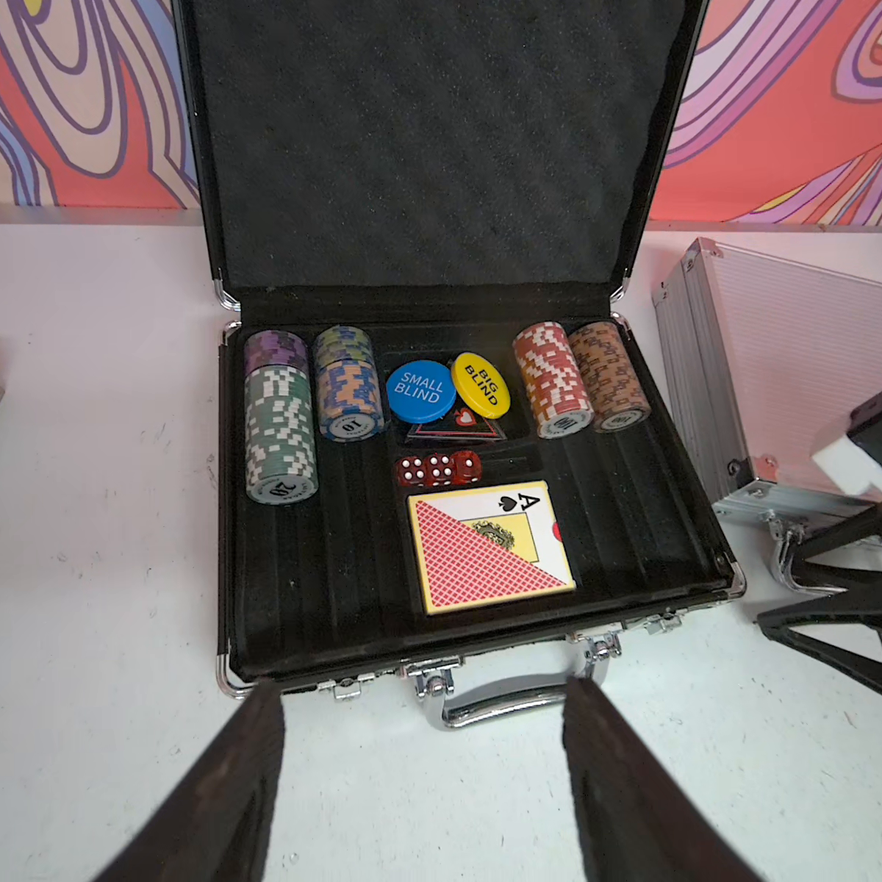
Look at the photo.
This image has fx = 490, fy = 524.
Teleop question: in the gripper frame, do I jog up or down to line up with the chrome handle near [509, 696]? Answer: down
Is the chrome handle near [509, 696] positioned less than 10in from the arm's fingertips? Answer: yes
